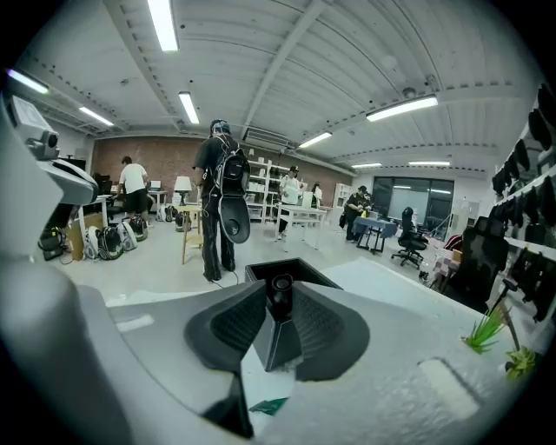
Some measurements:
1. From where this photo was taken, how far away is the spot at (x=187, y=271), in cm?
That's 129.5 cm.
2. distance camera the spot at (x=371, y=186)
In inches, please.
178.4 in or so.
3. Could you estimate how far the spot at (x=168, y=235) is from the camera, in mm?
About 2114 mm from the camera.
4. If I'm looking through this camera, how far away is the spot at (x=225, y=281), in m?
Close to 1.286 m.
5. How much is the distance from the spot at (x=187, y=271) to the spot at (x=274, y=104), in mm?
The distance is about 3286 mm.
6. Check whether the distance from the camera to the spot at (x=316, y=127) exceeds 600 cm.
No
